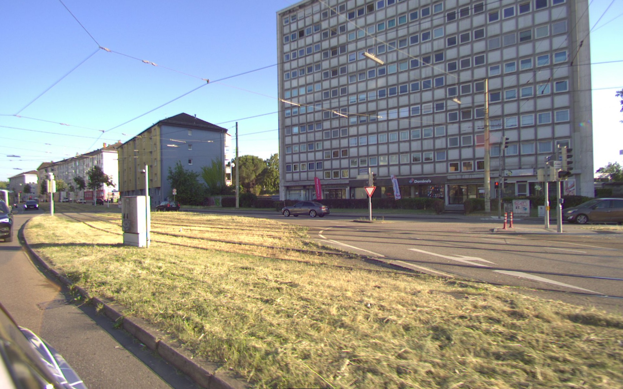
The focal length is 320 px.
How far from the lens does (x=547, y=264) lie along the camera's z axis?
7712 mm

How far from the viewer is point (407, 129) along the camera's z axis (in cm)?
4129

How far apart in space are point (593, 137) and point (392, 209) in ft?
66.6

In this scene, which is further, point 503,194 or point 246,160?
point 246,160

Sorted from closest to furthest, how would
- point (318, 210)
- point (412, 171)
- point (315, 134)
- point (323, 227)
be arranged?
point (323, 227)
point (318, 210)
point (412, 171)
point (315, 134)

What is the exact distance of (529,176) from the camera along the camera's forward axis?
34.4m

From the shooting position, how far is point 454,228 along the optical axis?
661 inches

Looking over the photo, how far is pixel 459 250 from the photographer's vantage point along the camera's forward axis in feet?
31.5

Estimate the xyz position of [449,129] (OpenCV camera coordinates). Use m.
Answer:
(17.03, -7.42, 38.49)

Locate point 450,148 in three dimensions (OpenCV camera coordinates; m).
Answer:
(17.07, -5.12, 38.46)

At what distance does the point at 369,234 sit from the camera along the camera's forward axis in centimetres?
1438

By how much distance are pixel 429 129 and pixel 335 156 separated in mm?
15232

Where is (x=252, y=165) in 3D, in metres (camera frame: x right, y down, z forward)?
(-11.95, -5.96, 71.06)

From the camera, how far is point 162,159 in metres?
59.7

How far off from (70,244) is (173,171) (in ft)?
173

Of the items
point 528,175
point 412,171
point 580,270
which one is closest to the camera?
point 580,270

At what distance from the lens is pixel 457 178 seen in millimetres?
37925

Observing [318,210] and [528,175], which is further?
[528,175]

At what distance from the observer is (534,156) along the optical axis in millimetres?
33834

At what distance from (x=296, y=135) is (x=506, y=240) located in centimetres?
4172

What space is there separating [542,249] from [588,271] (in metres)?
3.13

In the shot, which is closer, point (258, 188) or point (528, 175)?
point (528, 175)

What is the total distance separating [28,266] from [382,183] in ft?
129
